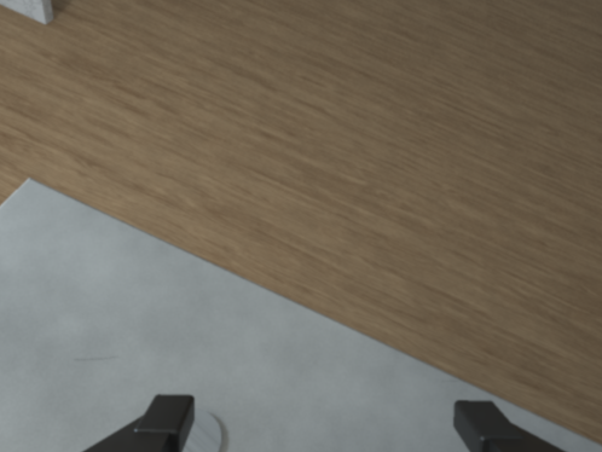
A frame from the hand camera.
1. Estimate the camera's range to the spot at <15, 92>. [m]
Maybe 1.223 m.
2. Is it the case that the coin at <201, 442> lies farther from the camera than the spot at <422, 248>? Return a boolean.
false
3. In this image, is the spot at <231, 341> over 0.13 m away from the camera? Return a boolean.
true
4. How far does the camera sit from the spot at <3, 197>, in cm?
Roughly 106.1 cm from the viewpoint.
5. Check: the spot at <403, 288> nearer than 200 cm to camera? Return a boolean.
true
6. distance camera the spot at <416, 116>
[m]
The camera is 1.522 m from the spot at <416, 116>.
